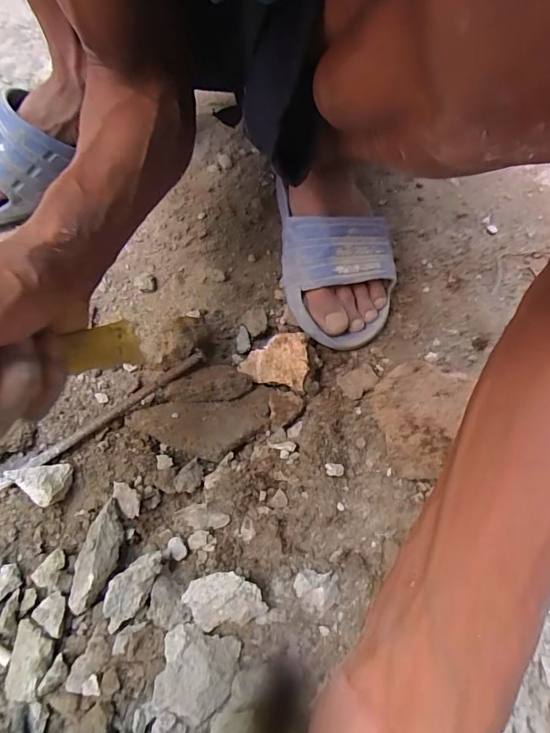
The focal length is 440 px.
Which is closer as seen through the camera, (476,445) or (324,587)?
(476,445)

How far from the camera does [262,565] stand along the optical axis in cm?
33.0

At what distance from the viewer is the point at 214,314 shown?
45.2cm

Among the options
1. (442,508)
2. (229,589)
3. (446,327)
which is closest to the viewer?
(442,508)

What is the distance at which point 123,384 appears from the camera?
1.342 ft

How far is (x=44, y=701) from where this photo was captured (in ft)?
0.956

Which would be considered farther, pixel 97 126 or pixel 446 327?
pixel 446 327

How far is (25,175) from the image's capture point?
1.414ft

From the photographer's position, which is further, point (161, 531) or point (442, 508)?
point (161, 531)

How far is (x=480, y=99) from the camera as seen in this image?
5.21 inches

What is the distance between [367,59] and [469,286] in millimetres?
325

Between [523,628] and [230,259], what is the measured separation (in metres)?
0.409

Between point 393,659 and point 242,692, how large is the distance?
0.185m

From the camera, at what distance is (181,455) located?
1.255 feet

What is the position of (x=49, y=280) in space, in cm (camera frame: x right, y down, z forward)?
(-11.2, -4.3, 21.6)

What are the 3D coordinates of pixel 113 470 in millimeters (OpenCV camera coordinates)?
(-137, 89, 373)

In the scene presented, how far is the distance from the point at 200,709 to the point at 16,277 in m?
0.293

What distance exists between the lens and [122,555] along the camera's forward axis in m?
0.338

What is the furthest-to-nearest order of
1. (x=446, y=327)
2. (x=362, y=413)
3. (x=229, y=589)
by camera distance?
(x=446, y=327) → (x=362, y=413) → (x=229, y=589)

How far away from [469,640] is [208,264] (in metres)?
0.404

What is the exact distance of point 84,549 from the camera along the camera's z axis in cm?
32.8

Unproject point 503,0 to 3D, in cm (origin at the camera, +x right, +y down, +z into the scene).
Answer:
(5.8, -9.3, 11.0)

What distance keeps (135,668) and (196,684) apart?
0.044 m
